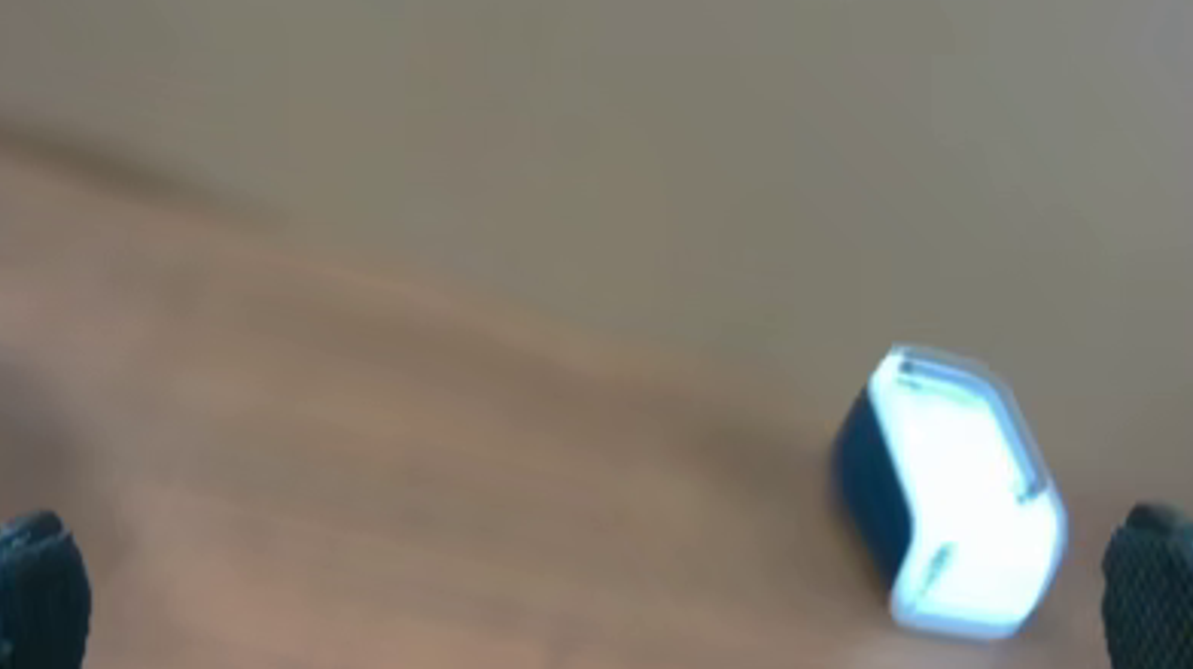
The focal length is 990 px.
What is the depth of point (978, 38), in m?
0.607
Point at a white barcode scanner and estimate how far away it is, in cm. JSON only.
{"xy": [948, 491], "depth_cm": 49.1}
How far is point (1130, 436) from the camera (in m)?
0.718
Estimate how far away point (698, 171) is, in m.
0.630
